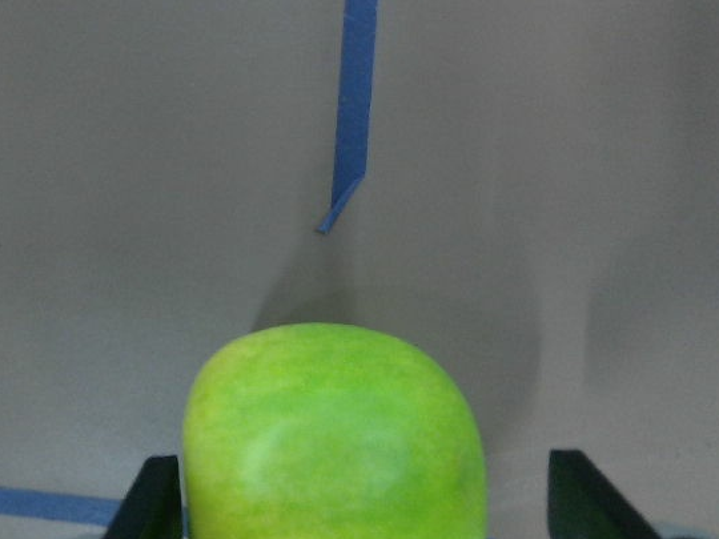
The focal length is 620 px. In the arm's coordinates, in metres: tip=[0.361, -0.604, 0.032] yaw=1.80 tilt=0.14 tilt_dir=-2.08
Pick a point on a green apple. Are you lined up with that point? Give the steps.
Green apple: pixel (333, 451)
Spot straight below the gripper: (359, 467)
Offset right in the picture ~ -0.006 m
Offset up in the picture ~ 0.005 m
Picture right, in the arm's axes = (cos(yaw), sin(yaw)) = (cos(1.80), sin(1.80)) = (-0.227, 0.974)
Picture up, in the arm's axes = (-sin(yaw), cos(yaw)) = (-0.974, -0.227)
Move = offset right * picture right + offset up * picture up = -0.006 * (-0.227, 0.974) + 0.005 * (-0.974, -0.227) = (-0.004, -0.007) m
Goal = tip + move = (0.361, -0.604) + (-0.004, -0.007) = (0.357, -0.611) m
Distance to move = sqrt((-0.004)**2 + (-0.007)**2) = 0.008 m
Lined up (within 0.02 m)? 0.008 < 0.02, so yes
